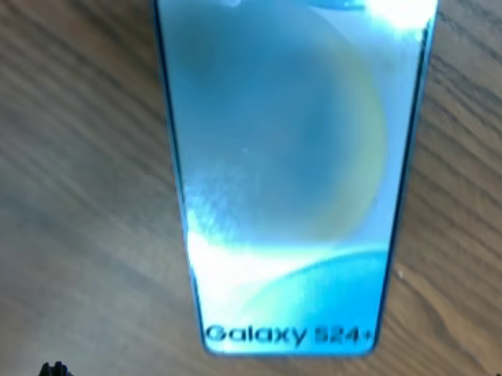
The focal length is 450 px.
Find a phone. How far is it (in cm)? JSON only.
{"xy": [294, 73], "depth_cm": 12.9}
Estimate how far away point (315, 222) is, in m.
0.157
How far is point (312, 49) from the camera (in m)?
0.125
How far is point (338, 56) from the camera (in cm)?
12.6
